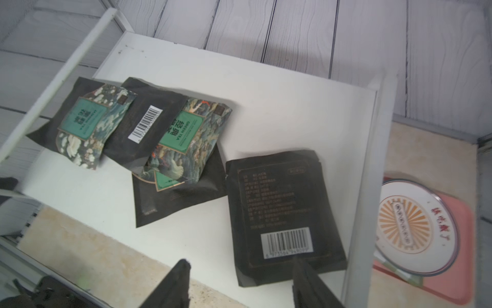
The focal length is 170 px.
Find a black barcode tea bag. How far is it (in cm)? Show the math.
Location: (282, 222)
Endpoints: (231, 225), (330, 208)
Apparent size = √((330 - 231)² + (225 - 208)²) = 100 px
Real size ≈ 7.8 cm
Depth = focal length · real size / apparent size = 170 · 7.8 / 100 = 13.3 cm
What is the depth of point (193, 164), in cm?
14.3
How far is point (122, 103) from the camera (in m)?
0.172
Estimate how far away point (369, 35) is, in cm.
38.4
